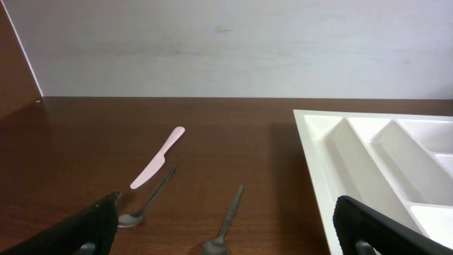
gripper lateral delta to the pink knife at (158, 161) - left: 0.115 m
gripper lateral delta to the spoon at (129, 219) - left: 0.119 m
gripper lateral delta to the utensil handle at (178, 131) - left: 0.097 m
viewer distance to the pink knife at (158, 161) - 0.381 m
wrist frame vert delta from the gripper's centerline to the spoon at (129, 219) - down: 0.151 m
depth reading for the spoon at (129, 219) - 0.279 m
